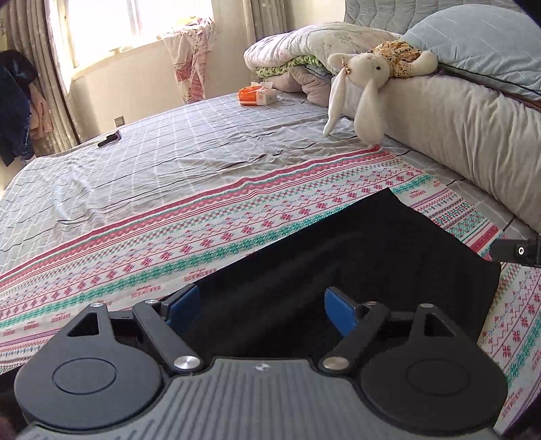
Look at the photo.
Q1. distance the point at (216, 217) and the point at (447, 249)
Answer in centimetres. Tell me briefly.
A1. Around 32.0 centimetres, point to point.

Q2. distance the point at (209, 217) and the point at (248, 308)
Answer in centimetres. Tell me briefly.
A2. Around 17.9 centimetres, point to point.

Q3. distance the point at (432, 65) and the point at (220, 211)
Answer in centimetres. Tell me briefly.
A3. Around 57.3 centimetres, point to point.

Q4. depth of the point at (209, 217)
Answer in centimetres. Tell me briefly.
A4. Depth: 36.4 centimetres.

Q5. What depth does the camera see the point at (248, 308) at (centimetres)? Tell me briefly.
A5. About 22.6 centimetres from the camera.

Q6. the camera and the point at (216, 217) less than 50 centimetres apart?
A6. yep

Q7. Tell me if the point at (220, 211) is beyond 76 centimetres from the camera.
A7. nope

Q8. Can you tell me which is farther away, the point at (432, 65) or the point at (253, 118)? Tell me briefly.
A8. That's the point at (253, 118).

